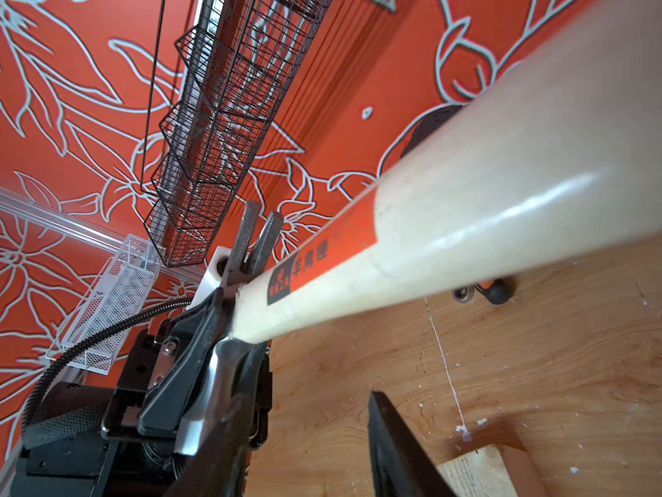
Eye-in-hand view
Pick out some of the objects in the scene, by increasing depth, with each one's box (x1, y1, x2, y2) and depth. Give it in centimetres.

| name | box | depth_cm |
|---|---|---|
| black wire basket | [145, 0, 330, 267] | 37.6 |
| white wire basket | [58, 235, 162, 375] | 58.6 |

